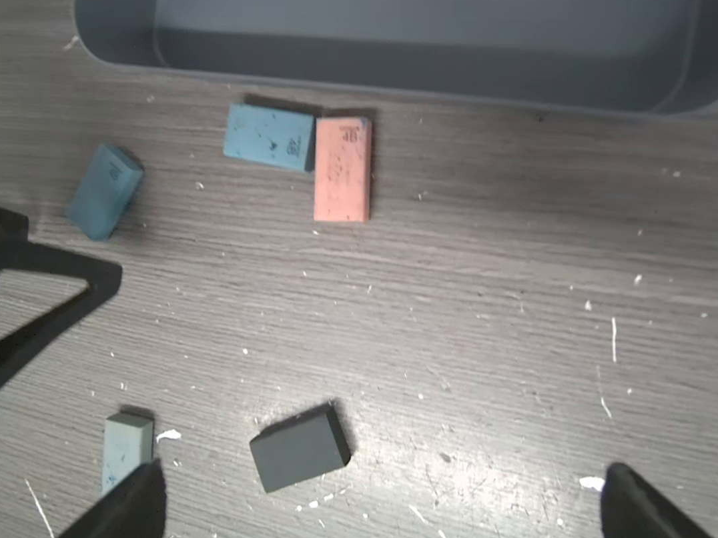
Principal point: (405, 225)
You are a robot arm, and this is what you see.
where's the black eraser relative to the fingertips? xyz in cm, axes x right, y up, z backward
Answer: (-4.4, -4.7, -11.4)
